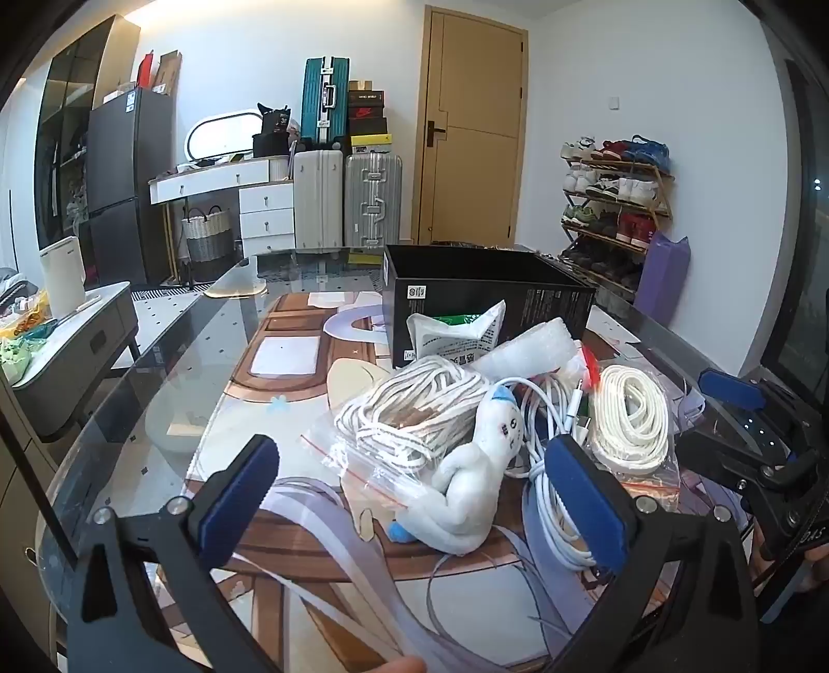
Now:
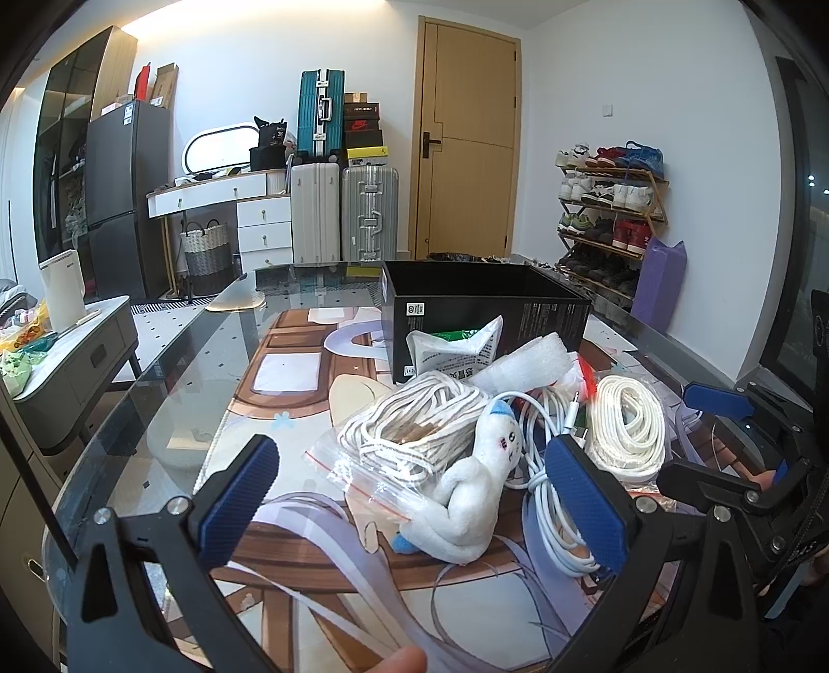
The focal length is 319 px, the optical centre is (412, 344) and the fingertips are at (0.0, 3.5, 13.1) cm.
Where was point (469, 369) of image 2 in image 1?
[470, 355]
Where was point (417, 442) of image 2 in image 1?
[416, 427]
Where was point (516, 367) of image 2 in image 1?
[518, 352]
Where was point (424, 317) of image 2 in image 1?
[425, 300]
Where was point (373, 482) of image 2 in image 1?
[370, 467]
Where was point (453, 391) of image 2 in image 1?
[454, 376]
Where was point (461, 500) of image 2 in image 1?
[460, 487]
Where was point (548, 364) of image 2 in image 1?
[552, 349]
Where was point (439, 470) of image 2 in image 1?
[438, 456]
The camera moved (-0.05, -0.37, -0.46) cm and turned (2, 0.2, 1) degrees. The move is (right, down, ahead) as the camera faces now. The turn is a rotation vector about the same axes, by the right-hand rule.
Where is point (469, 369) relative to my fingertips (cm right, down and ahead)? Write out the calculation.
Same point in image 1: (470, 355)
Lens distortion: small
With the camera's turn undone = (470, 355) rotated by (-2, -0.2, -1) degrees = (469, 365)
Disparity in y = 365 - 369 = -4 px, too small to triangulate
Depth by eye ≈ 22.0 cm
Right of the camera = (x - centre x) · depth / focal length = (469 - 412) · 22.0 / 319 = 3.9 cm
Down from the camera = (y - centre y) · depth / focal length = (369 - 344) · 22.0 / 319 = 1.7 cm
Offset = (right, down, depth) - fingertips = (3.9, 1.7, 22.0) - (0.0, 3.5, 13.1) = (3.9, -1.8, 8.9) cm
Between the fingers? no
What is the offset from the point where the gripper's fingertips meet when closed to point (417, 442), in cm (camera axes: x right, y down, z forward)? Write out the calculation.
Same point in image 1: (416, 427)
Lens distortion: small
With the camera's turn undone = (416, 427) rotated by (-2, -0.2, -1) degrees = (416, 439)
Disparity in y = 439 - 442 = -3 px, too small to triangulate
Depth by eye ≈ 15.5 cm
Right of the camera = (x - centre x) · depth / focal length = (417 - 412) · 15.5 / 319 = 0.2 cm
Down from the camera = (y - centre y) · depth / focal length = (442 - 344) · 15.5 / 319 = 4.8 cm
Offset = (right, down, depth) - fingertips = (0.2, 4.8, 15.5) - (0.0, 3.5, 13.1) = (0.2, 1.3, 2.4) cm
Between the fingers? no
